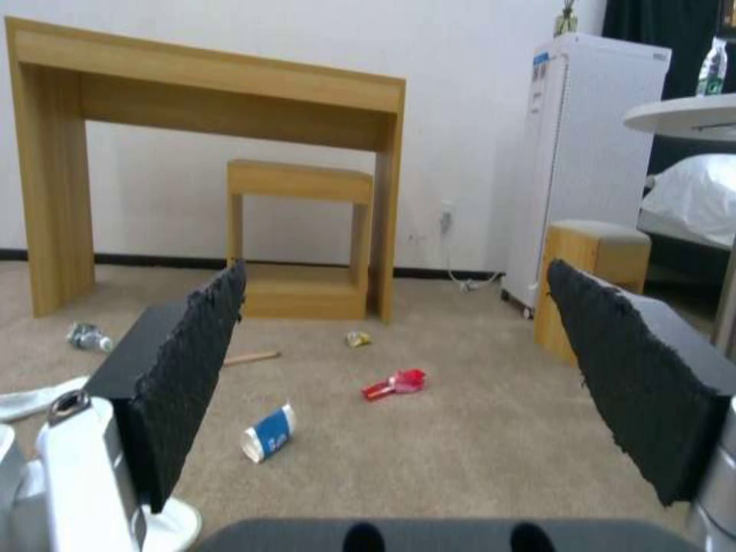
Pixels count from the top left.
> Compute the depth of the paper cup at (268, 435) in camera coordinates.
3 feet.
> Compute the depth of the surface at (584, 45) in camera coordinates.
5 feet.
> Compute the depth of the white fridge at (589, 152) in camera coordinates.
6 feet.
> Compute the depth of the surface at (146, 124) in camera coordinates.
5 feet.
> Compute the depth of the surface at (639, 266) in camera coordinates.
5 feet.
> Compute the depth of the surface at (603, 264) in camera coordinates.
5 feet.
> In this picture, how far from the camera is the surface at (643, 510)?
3 feet.
